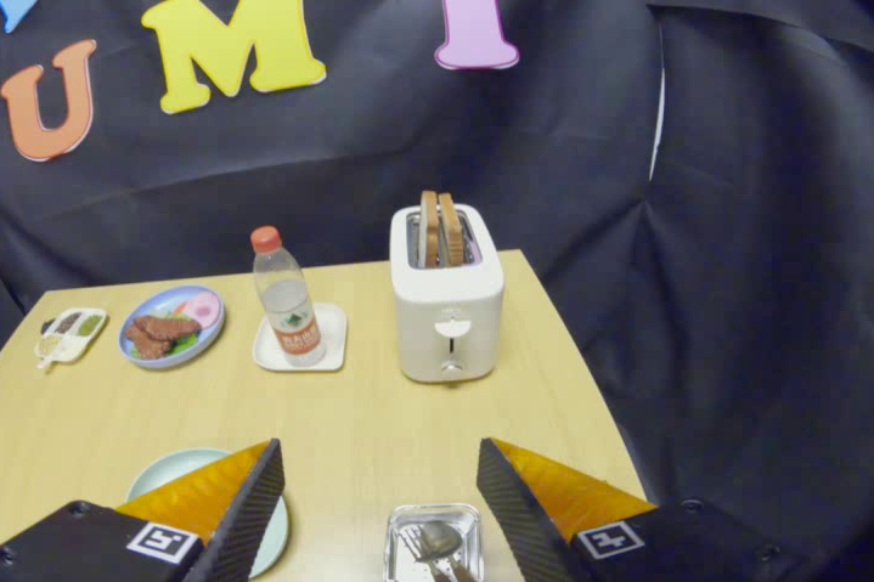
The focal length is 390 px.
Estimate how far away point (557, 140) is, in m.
0.707
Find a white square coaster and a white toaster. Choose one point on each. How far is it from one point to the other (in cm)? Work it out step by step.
White square coaster: at (332, 339), depth ≈ 57.0 cm
White toaster: at (446, 301), depth ≈ 39.7 cm
Difference across the image ≈ 15.9 cm
Depth difference = 57.0 − 39.7 = 17.3 cm
Distance = √(difference across the image² + depth difference²) = √(15.9² + 17.3²) = 23.5 cm
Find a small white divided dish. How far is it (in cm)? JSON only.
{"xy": [72, 333], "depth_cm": 58.5}
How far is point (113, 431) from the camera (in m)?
0.432
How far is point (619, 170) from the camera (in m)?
0.706
